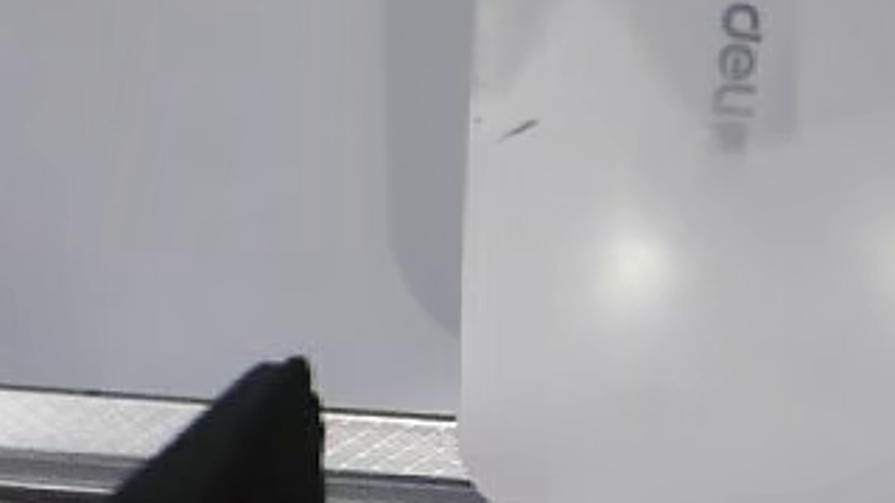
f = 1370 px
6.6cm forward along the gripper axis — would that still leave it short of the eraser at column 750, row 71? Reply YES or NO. NO
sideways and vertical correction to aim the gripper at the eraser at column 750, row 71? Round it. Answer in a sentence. To center the eraser at column 750, row 71 on the tool axis, the gripper moves 1cm to the right and 2cm up.
